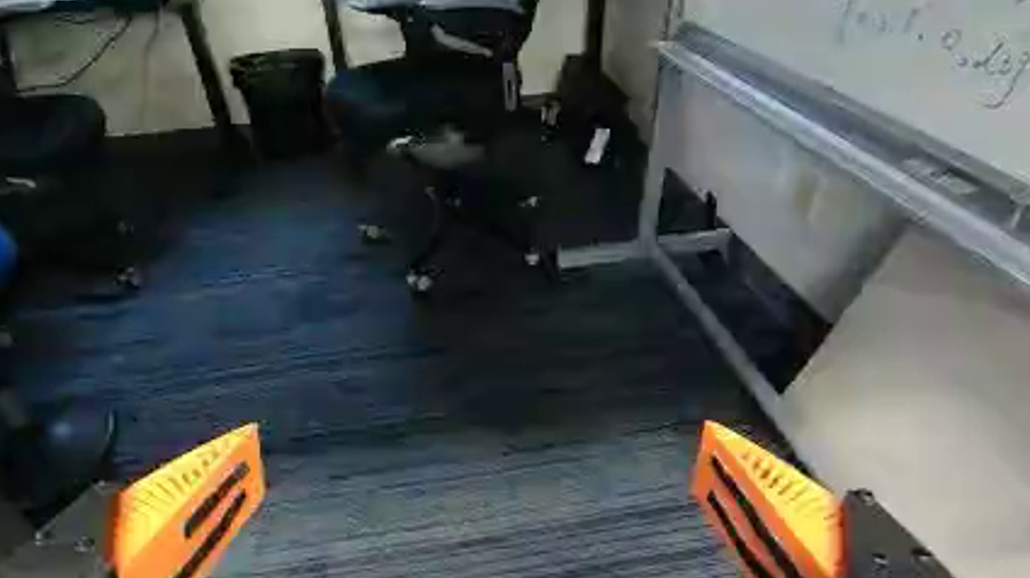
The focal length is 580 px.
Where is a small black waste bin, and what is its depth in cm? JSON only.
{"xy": [280, 83], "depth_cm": 239.6}
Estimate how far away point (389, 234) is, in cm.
201.1
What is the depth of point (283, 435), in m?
1.338
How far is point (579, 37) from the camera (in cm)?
268.4
